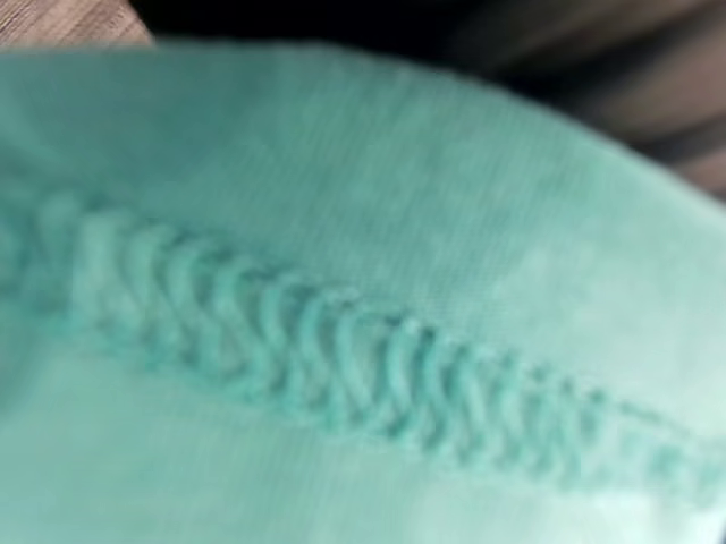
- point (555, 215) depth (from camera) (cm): 6
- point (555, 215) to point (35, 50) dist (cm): 8
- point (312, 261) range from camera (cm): 5
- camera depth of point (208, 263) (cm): 5
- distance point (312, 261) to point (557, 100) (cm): 5
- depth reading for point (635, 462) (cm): 6
